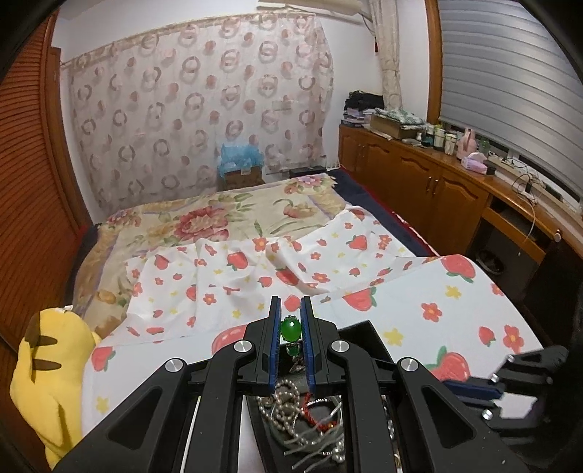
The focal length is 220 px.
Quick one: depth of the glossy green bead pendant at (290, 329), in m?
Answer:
0.111 m
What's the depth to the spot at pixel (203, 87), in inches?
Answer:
52.5 in
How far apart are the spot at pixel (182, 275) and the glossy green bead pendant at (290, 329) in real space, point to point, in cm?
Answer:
70.1 cm
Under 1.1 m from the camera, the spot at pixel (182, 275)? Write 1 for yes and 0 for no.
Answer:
1
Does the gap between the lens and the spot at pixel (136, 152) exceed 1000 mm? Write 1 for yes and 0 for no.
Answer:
1
